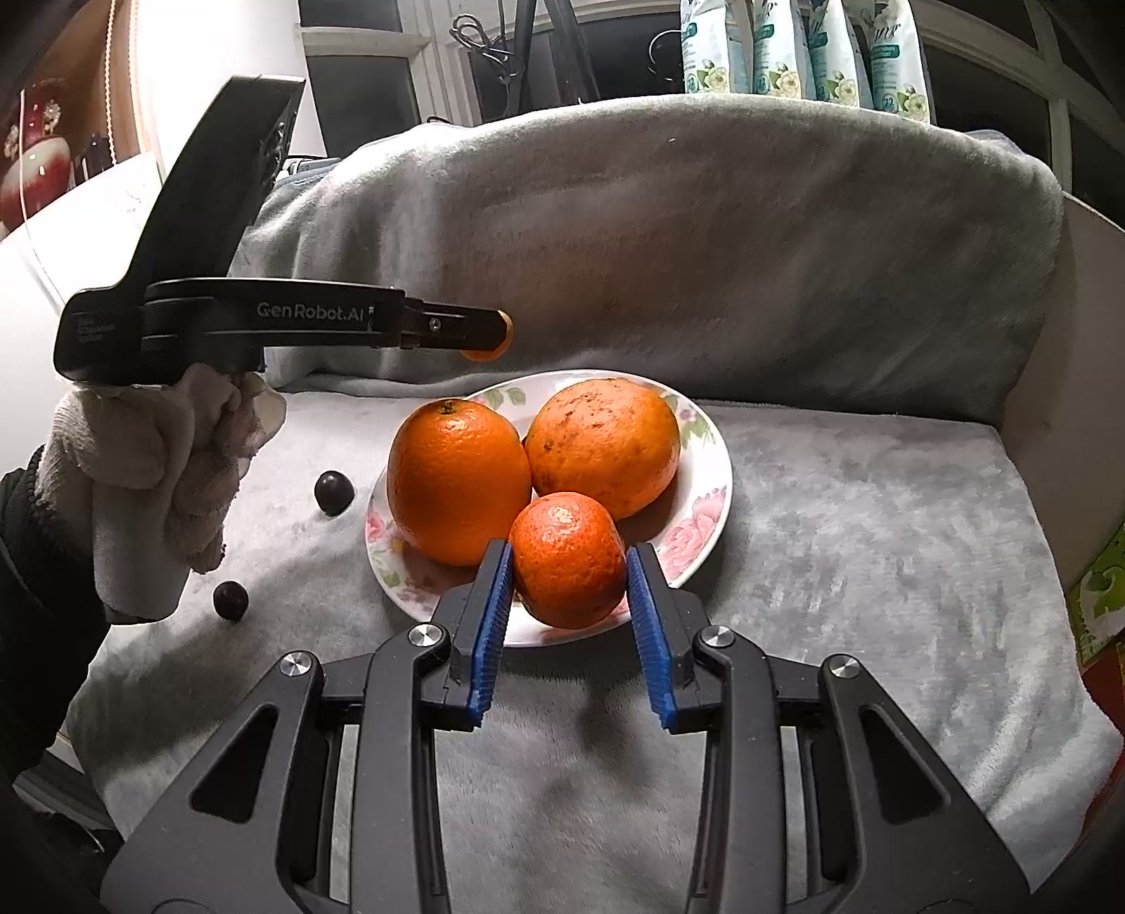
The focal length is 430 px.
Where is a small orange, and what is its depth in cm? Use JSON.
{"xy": [458, 474], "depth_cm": 15.8}
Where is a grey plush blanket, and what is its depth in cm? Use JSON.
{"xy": [747, 249], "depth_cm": 20.7}
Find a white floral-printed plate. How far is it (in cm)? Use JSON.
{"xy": [685, 522], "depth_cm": 17.7}
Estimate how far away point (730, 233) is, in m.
0.20
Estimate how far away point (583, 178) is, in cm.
21.2
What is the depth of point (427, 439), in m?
0.16
